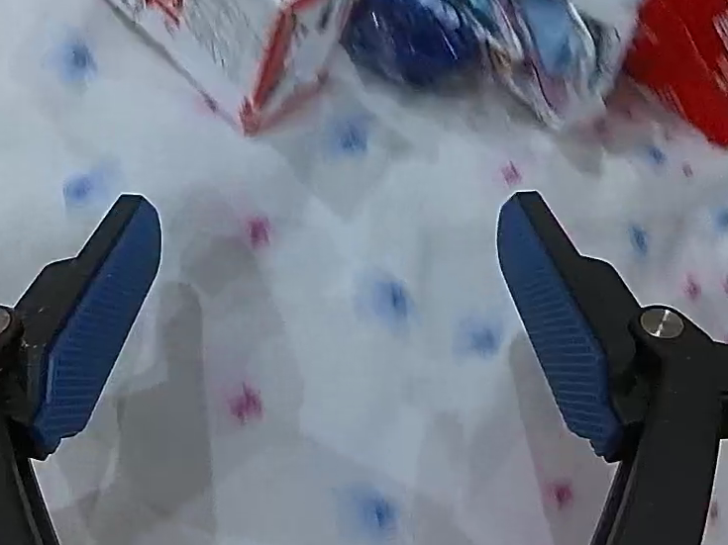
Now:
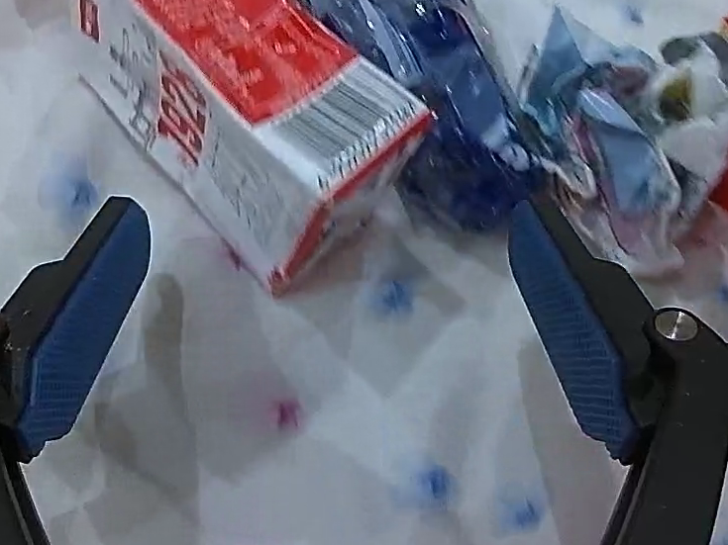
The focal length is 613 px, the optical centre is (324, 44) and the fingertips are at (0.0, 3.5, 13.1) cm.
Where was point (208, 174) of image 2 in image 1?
[188, 29]
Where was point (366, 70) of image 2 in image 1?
out of view
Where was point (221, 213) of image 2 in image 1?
[199, 64]
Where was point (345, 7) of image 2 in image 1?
out of view
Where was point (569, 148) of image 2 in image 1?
[497, 22]
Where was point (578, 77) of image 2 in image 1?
out of view
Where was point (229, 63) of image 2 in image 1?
out of view
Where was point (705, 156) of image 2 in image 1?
[613, 9]
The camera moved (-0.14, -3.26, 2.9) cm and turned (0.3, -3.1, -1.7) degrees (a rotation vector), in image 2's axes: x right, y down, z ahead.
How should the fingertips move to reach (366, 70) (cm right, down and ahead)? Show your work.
Match in image 1: out of view, so can't triangulate
Depth by eye ≈ 11.9 cm
Right of the camera = (x − centre x) × depth ÷ focal length = (366 − 324) × 11.9 ÷ 613 = 0.8 cm
Down from the camera = (y − centre y) × depth ÷ focal length = (70 − 44) × 11.9 ÷ 613 = 0.5 cm
From the fingertips = (right, down, depth) − fingertips = (0.8, 0.5, 11.9) − (0.0, 3.5, 13.1) = (0.8, -3.0, -1.2) cm
If I closed now, would that point be between the fingertips? no
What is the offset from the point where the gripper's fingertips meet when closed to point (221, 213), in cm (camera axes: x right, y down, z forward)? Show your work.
Match in image 1: (199, 64)
Lens distortion: small
With the camera's turn undone = (199, 64) rotated by (-0.3, 3.1, 1.7) degrees = (233, 64)
Disparity in y = 64 − 213 = -149 px
Pixels from centre = 64 − 44 = 20 px
Depth = (focal length × move down − pixels from centre × move ahead) ÷ disparity = (613 × (-3.26) − 20 × 2.9) ÷ (-149) = (-1998.38 − 58) ÷ (-149) = -2056.38 ÷ (-149) = 13.8 cm
Right of the camera = (x − centre x) × depth ÷ focal length = (221 − 324) × 13.8 ÷ 613 = -2.3 cm
Down from the camera = (y − centre y) × depth ÷ focal length = (213 − 44) × 13.8 ÷ 613 = 3.8 cm
From the fingertips = (right, down, depth) − fingertips = (-2.3, 3.8, 13.8) − (0.0, 3.5, 13.1) = (-2.3, 0.3, 0.7) cm
If I closed now, would that point be between the fingertips? maybe
